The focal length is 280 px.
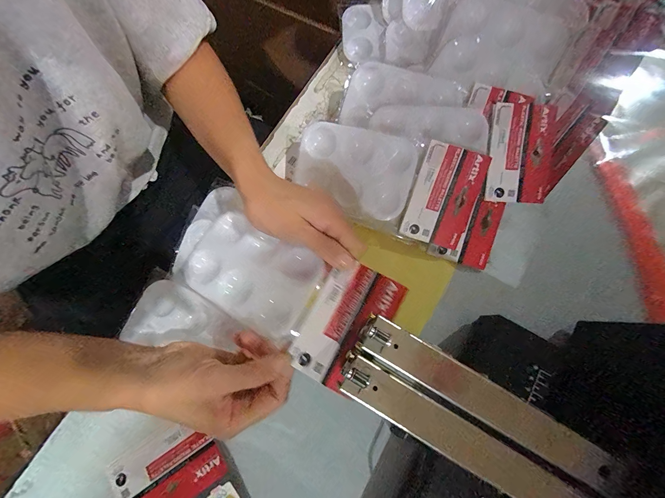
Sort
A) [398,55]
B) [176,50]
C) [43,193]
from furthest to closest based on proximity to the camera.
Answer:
[398,55] > [176,50] > [43,193]

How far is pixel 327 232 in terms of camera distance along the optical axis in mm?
231

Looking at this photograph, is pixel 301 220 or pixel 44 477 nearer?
pixel 301 220

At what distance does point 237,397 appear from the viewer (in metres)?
0.21

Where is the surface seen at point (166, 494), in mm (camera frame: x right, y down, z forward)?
(-155, 229, 263)

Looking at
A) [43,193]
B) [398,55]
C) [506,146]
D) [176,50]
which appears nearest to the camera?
[43,193]

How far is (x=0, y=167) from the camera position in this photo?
176 millimetres

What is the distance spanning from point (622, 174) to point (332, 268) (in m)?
0.37

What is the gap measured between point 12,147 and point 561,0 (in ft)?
1.61

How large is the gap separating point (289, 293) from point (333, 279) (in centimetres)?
4.0

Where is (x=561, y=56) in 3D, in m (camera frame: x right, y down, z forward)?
(0.236, -0.199, 0.291)

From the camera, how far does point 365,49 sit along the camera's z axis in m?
0.37

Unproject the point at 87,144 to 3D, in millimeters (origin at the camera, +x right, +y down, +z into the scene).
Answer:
(-192, -82, 221)

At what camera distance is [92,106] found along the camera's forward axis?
206 millimetres

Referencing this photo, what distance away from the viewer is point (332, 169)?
305mm

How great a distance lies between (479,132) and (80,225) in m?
0.40

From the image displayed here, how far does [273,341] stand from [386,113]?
0.835ft

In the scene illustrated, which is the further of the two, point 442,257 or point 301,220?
point 442,257

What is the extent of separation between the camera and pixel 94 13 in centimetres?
20.0

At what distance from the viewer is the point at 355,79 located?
31.3 centimetres

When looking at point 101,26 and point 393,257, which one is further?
point 393,257

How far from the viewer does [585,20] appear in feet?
0.96

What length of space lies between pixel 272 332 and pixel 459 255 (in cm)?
21.6
